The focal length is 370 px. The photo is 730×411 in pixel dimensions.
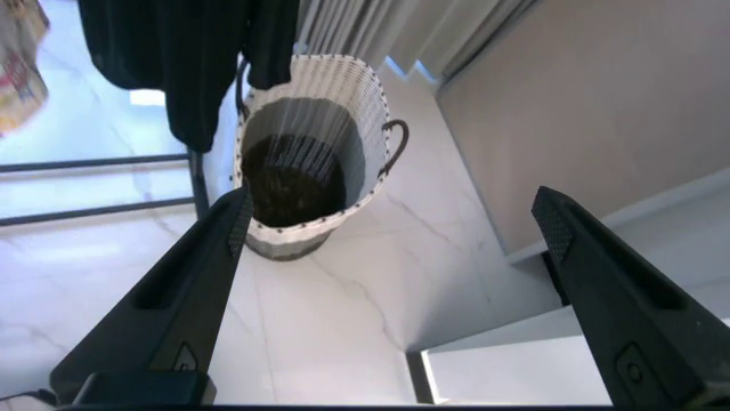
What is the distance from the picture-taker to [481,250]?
1.470m

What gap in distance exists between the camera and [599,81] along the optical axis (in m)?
1.197

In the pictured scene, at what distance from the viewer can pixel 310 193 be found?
48.96 inches

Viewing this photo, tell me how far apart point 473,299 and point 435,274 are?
17.6 centimetres

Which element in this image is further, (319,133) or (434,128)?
(434,128)

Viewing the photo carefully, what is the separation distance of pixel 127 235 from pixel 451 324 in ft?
3.398

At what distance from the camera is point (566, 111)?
1.288 m

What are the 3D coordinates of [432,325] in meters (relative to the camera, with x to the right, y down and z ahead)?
(0.232, 0.404, 1.241)

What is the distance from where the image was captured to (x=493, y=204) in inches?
61.07

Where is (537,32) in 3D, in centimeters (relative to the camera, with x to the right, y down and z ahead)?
(64.0, -63.8, 135.0)

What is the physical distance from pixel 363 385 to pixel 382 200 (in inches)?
24.94

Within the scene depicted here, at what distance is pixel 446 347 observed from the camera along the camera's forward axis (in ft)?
3.485

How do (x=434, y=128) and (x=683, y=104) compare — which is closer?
(x=683, y=104)

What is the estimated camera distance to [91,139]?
40.81 inches

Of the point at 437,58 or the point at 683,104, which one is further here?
the point at 437,58

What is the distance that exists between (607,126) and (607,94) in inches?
4.02

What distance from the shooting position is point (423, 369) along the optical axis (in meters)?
1.085

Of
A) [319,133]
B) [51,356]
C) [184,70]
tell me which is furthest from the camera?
[319,133]

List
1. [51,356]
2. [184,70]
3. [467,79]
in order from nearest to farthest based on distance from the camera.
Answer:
1. [184,70]
2. [51,356]
3. [467,79]

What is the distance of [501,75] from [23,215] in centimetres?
161.2

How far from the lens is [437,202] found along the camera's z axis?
4.882 ft

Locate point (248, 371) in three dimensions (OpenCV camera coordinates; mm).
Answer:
(-304, 435, 961)

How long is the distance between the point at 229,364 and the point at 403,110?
120.5 centimetres
